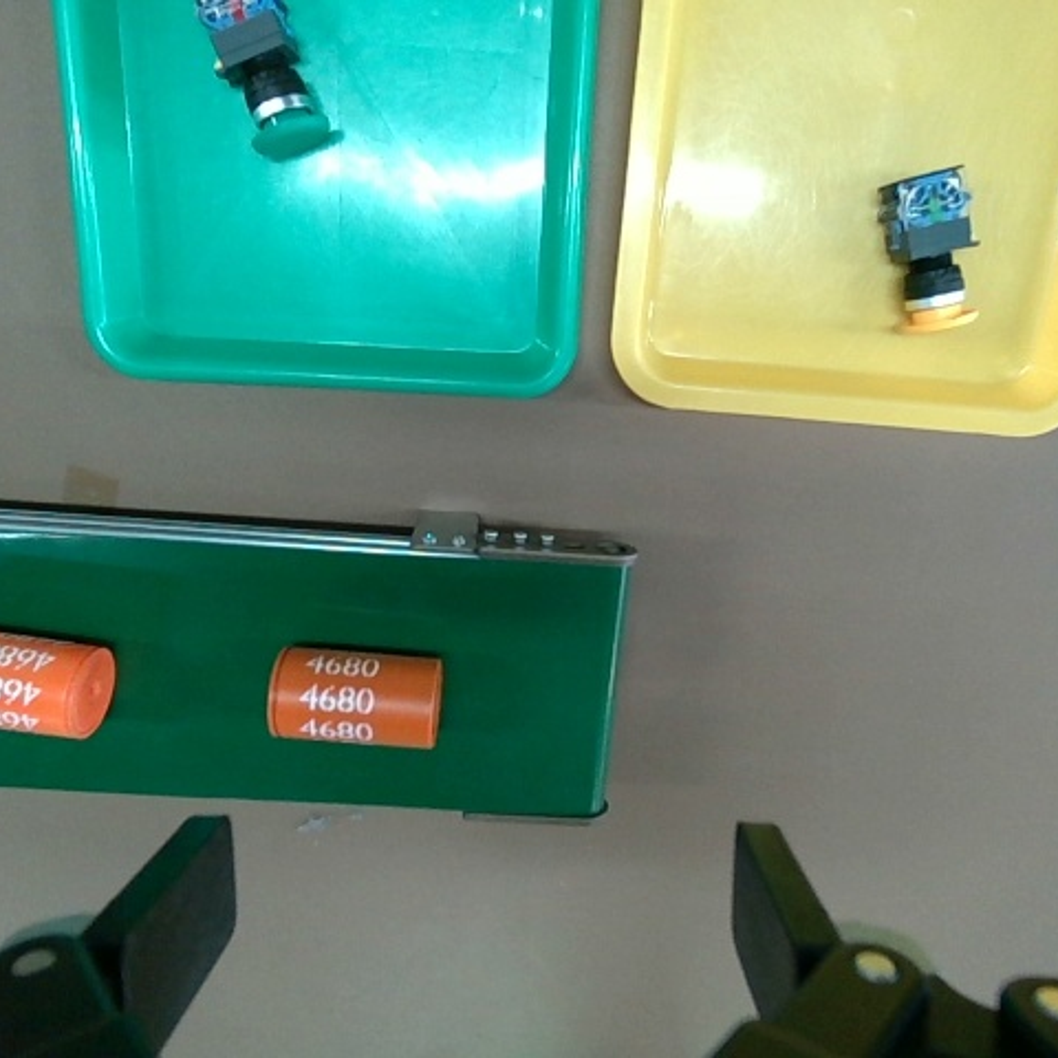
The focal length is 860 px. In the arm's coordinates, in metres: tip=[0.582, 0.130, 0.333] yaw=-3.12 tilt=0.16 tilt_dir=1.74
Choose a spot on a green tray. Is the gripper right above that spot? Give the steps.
Green tray: pixel (397, 258)
Where the gripper would land: (508, 478)
Error right in the image ≈ -0.056 m
Error up in the image ≈ 0.121 m
Image right, in the arm's axes = (cos(yaw), sin(yaw)) = (cos(-3.12), sin(-3.12)) = (-1.000, -0.022)
Image up, in the arm's axes = (-sin(yaw), cos(yaw)) = (0.022, -1.000)
Move = error right × image right + error up × image up = -0.056 × (-1.000, -0.022) + 0.121 × (0.022, -1.000) = (0.059, -0.120) m
New position = tip + move = (0.582, 0.130) + (0.059, -0.120) = (0.641, 0.010) m
Distance to move = √(0.059² + (-0.120)²) = 0.134 m
Lined up (within 0.02 m)? 0.134 ≥ 0.02, so no
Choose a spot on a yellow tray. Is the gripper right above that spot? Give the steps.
Yellow tray: pixel (779, 109)
Where the gripper would land: (508, 478)
Error right in the image ≈ 0.142 m
Error up in the image ≈ 0.193 m
Image right, in the arm's axes = (cos(yaw), sin(yaw)) = (cos(-3.12), sin(-3.12)) = (-1.000, -0.022)
Image up, in the arm's axes = (-sin(yaw), cos(yaw)) = (0.022, -1.000)
Move = error right × image right + error up × image up = 0.142 × (-1.000, -0.022) + 0.193 × (0.022, -1.000) = (-0.138, -0.196) m
New position = tip + move = (0.582, 0.130) + (-0.138, -0.196) = (0.444, -0.066) m
Distance to move = √((-0.138)² + (-0.196)²) = 0.240 m
Lined up (within 0.02 m)? 0.240 ≥ 0.02, so no
